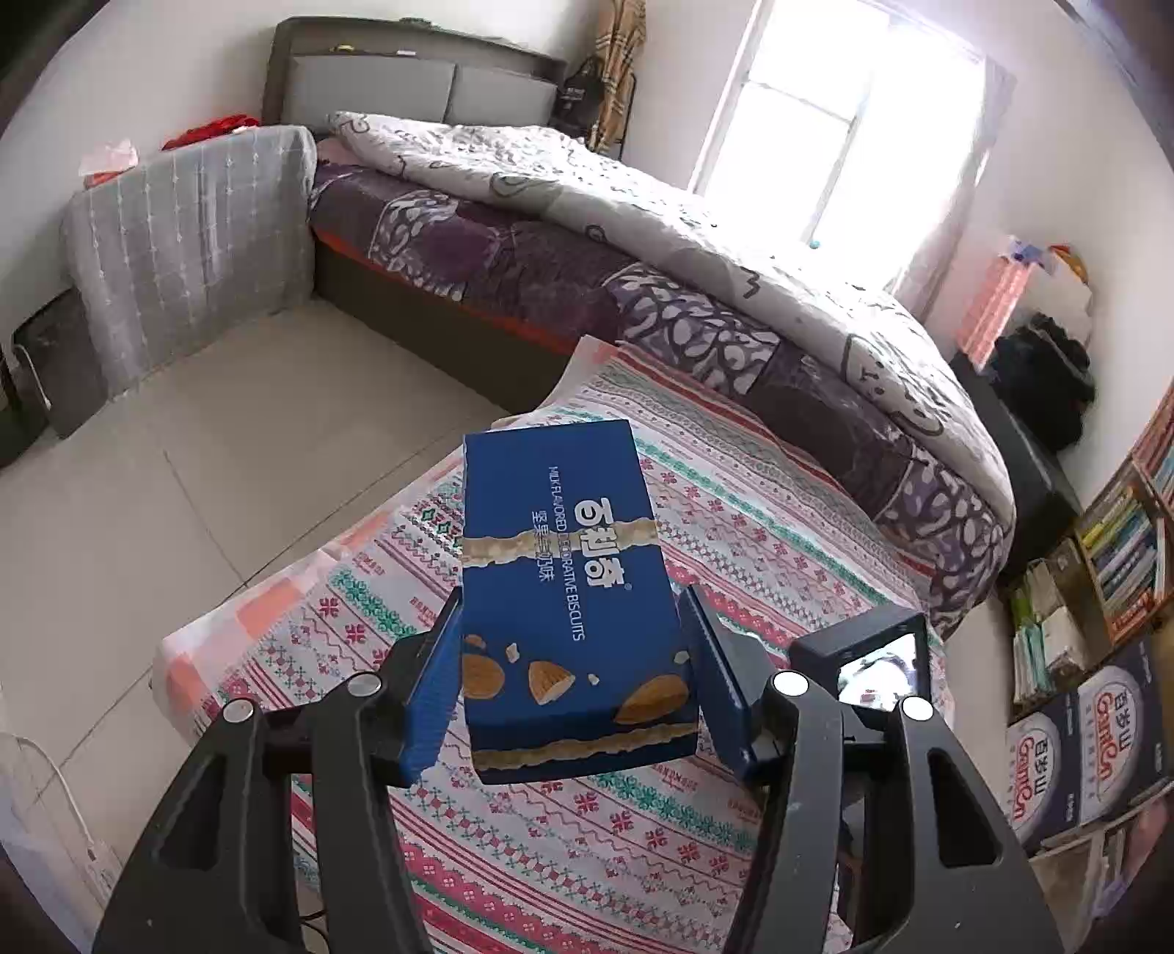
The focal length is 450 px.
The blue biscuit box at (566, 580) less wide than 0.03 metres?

No.

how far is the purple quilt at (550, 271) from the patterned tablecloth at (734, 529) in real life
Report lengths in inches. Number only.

19.7

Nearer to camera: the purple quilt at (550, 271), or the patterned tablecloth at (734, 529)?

patterned tablecloth

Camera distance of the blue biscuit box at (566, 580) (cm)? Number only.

11.6

